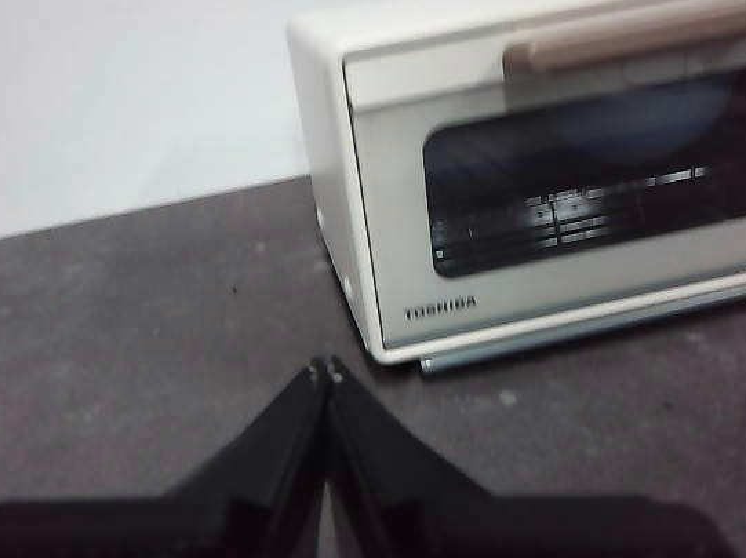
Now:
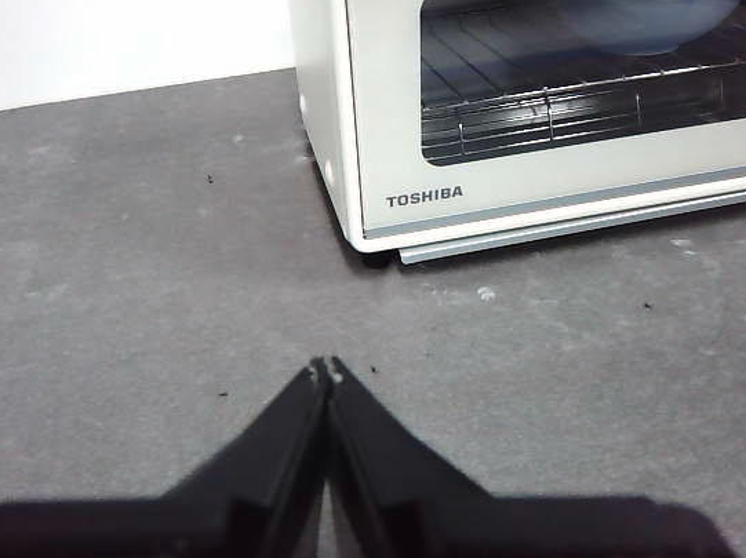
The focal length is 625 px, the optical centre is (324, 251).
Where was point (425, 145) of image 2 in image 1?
[437, 261]
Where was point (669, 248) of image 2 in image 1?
[685, 345]
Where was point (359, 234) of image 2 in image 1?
[379, 345]
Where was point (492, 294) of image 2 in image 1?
[514, 399]
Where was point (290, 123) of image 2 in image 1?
[309, 230]
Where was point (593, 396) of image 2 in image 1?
hidden
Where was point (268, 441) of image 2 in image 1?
on the gripper
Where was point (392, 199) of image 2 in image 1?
[409, 310]
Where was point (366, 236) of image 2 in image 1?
[386, 346]
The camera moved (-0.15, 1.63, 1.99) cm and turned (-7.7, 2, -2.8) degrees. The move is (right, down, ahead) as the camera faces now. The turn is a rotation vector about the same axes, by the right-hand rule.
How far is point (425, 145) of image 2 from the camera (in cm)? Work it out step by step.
Same point in image 1: (437, 261)
Lens distortion: small
With the camera's turn undone = (437, 261) rotated by (7.7, -2, 2.8) degrees = (417, 182)
Disparity in y = 182 - 145 = 37 px
Pixels from centre = 182 - 251 = -69 px
Depth = (focal length × move down - pixels from centre × move ahead) / disparity = (625 × 1.63 - (-69) × 1.99) / 37 = (1018.75 - (-137.31)) / 37 = 1156.06 / 37 = 31.2 cm
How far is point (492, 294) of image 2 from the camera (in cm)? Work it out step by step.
Same point in image 1: (514, 399)
Lens distortion: small
With the camera's turn undone = (514, 399) rotated by (7.7, -2, 2.8) degrees = (481, 320)
Disparity in y = 320 - 294 = 26 px
Pixels from centre = 320 - 251 = 69 px
Depth = (focal length × move down - pixels from centre × move ahead) / disparity = (625 × 1.63 - 69 × 1.99) / 26 = (1018.75 - 137.31) / 26 = 881.44 / 26 = 33.9 cm
